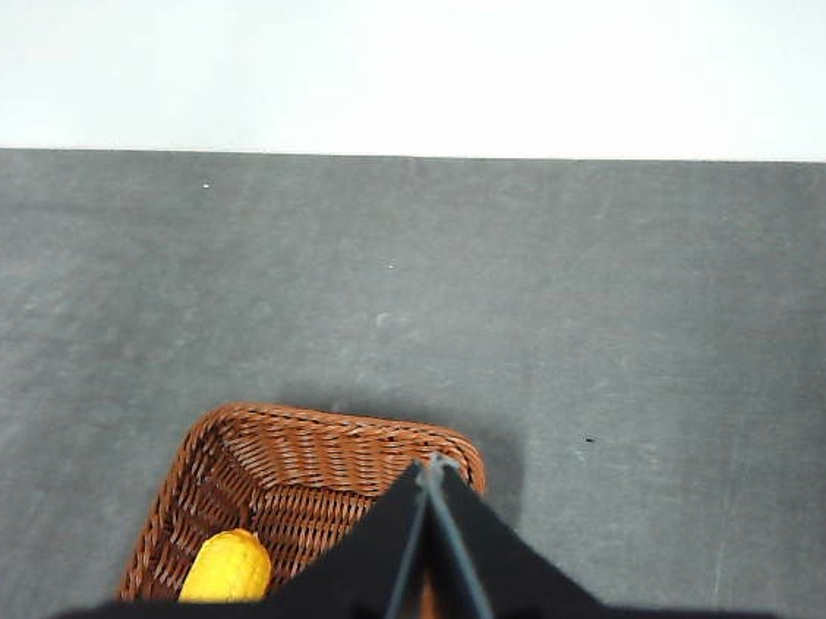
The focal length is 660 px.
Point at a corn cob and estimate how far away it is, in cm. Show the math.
Position in the image: (227, 568)
Endpoints: (192, 565), (271, 565)
Apparent span = 271 − 192 = 79 px
Physical span ≈ 4.5 cm
Depth = focal length × physical span / apparent span = 660 × 4.5 / 79 = 37.6 cm
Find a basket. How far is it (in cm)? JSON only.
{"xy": [295, 455], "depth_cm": 43.4}
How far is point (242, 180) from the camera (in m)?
0.642
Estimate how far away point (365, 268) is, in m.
0.566
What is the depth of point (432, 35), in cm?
52.9
